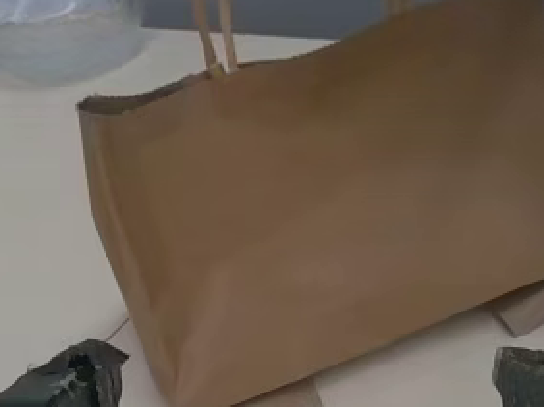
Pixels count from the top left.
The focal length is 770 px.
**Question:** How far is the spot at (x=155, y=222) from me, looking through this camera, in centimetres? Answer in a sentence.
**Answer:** Along the camera's viewing axis, the spot at (x=155, y=222) is 28.9 centimetres out.

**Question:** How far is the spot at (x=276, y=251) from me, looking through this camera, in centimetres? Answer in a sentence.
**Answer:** Along the camera's viewing axis, the spot at (x=276, y=251) is 30.7 centimetres out.

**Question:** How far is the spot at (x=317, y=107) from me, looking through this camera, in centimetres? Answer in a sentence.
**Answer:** Along the camera's viewing axis, the spot at (x=317, y=107) is 30.6 centimetres out.

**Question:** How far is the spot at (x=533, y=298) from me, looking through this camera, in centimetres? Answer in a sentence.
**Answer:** Along the camera's viewing axis, the spot at (x=533, y=298) is 32.9 centimetres out.

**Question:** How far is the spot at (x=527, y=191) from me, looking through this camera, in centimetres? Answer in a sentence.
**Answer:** Along the camera's viewing axis, the spot at (x=527, y=191) is 32.6 centimetres out.

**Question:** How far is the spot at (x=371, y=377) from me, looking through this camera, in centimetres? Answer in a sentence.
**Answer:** Along the camera's viewing axis, the spot at (x=371, y=377) is 31.7 centimetres out.

